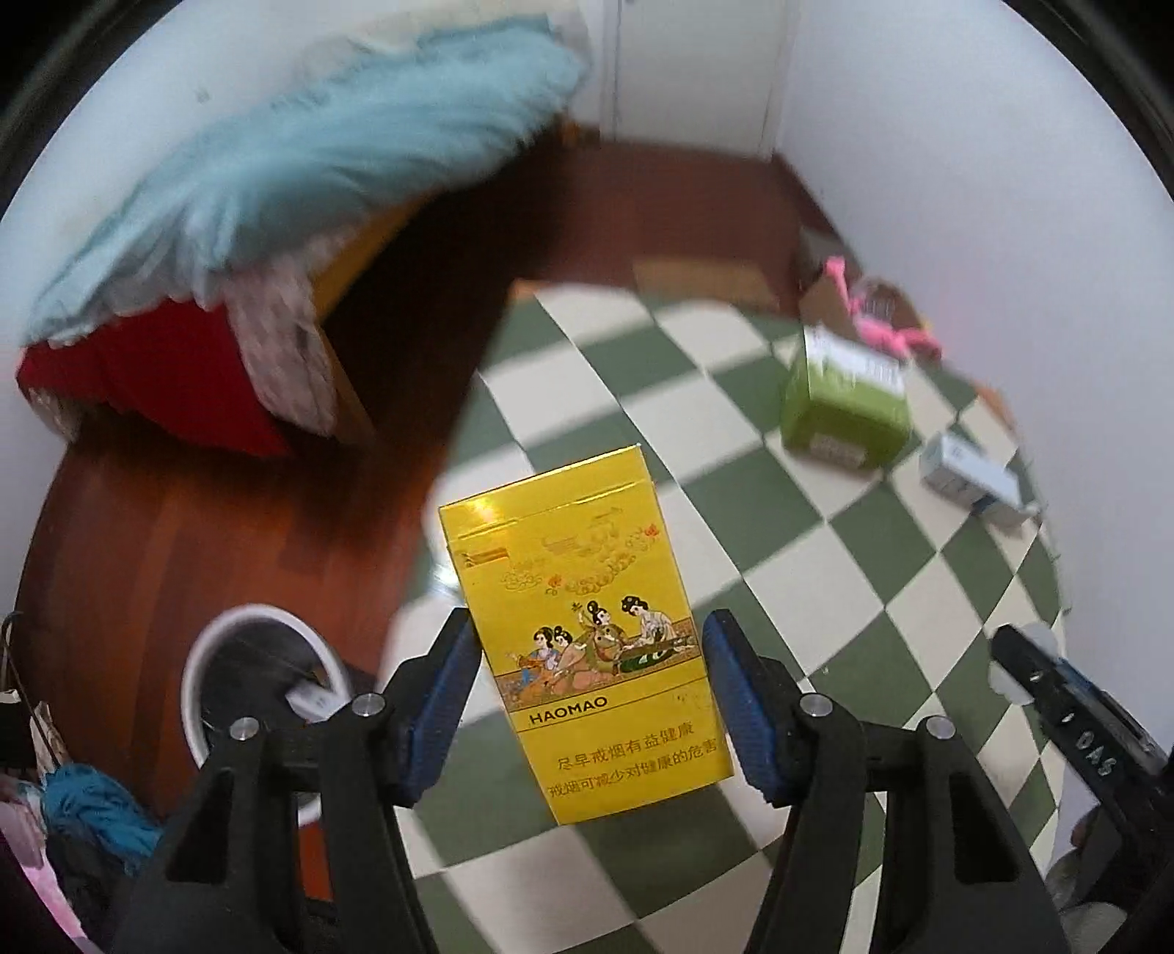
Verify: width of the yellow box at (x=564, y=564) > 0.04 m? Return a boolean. true
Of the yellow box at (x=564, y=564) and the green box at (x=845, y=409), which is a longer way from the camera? green box
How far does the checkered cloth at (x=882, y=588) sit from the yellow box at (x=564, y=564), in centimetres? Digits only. 25.3
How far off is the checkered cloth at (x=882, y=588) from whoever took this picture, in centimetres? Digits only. 25.7
